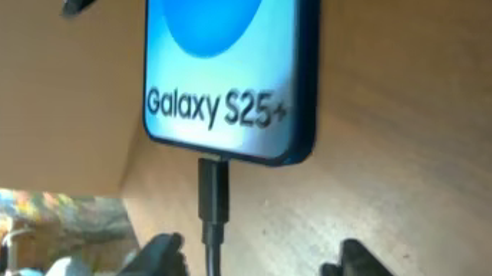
need to line up on the phone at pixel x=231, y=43, how much each way
No need to be exact. Don't use digits.
Answer:
one centimetre left, three centimetres up
What depth does the camera see the phone at? No need to be exact. Don't use digits.
Answer:
twelve centimetres
